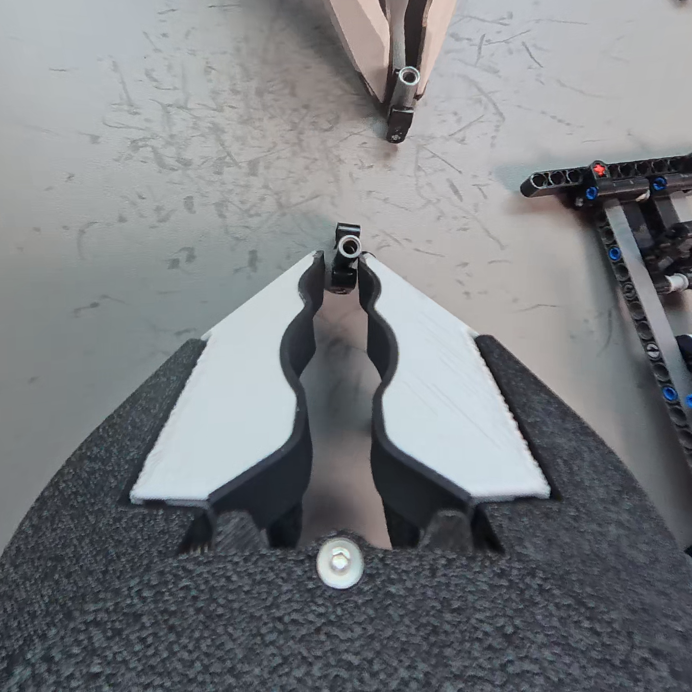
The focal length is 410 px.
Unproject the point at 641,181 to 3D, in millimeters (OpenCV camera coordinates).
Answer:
(118, -67, 158)

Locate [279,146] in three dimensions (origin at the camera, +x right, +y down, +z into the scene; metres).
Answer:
(-0.026, -0.079, 0.151)

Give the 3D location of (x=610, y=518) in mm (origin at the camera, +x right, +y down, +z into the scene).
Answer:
(39, 25, 65)

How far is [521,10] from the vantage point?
0.170 m

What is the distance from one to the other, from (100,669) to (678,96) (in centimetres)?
27.2

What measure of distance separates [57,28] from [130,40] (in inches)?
1.02

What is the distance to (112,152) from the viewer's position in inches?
5.58

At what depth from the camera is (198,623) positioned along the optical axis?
0.166ft

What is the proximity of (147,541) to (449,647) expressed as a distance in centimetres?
4.1

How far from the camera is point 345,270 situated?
0.466 feet

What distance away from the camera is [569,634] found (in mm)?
50

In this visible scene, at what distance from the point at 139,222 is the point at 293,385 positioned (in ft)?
0.328

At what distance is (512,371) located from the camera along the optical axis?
8.8 cm

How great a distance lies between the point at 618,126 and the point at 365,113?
4.59 inches

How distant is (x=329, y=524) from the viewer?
0.150 metres

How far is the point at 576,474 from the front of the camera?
0.228 ft

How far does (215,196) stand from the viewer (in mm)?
147
